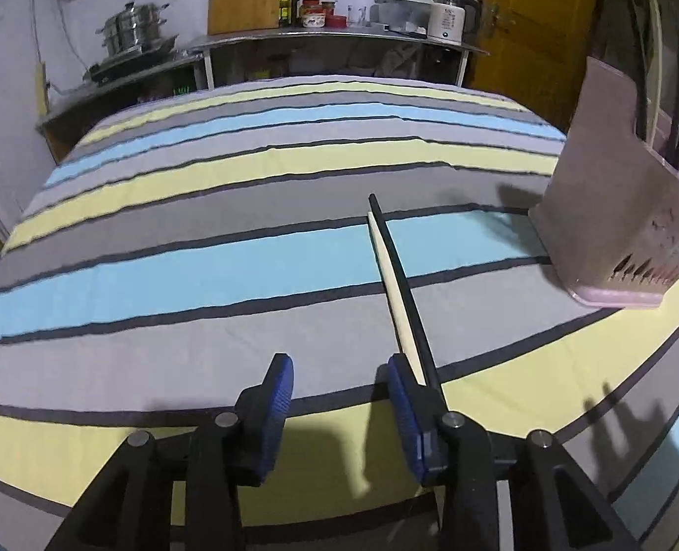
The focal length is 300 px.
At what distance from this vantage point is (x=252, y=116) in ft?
0.94

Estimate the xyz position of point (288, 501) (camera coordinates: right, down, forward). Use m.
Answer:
(-0.019, 0.085, 0.090)

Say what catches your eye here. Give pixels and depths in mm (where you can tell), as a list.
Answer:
- striped tablecloth [198,279]: 151 mm
- yellow door [534,23]
- cream chopstick [391,279]: 155 mm
- steamer pot [132,33]
- counter [301,32]: 818 mm

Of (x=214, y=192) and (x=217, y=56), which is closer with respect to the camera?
(x=214, y=192)

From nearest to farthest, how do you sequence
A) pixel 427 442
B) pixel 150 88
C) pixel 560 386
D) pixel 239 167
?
1. pixel 427 442
2. pixel 560 386
3. pixel 239 167
4. pixel 150 88

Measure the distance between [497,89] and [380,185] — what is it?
1498mm

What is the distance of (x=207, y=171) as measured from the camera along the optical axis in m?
0.22

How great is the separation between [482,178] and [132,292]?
26.8 cm

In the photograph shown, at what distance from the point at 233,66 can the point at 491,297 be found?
1376 millimetres

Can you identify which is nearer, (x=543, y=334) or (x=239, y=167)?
(x=543, y=334)

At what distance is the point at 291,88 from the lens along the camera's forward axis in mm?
359

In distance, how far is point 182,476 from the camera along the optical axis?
0.06 meters

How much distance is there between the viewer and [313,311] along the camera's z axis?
0.14 metres

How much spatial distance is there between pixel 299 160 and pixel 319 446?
0.656 ft

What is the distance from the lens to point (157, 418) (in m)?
0.10

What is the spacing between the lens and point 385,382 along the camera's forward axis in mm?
123

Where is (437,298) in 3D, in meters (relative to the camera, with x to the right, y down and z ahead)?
(0.050, 0.011, 0.149)

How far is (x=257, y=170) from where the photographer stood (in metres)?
0.22
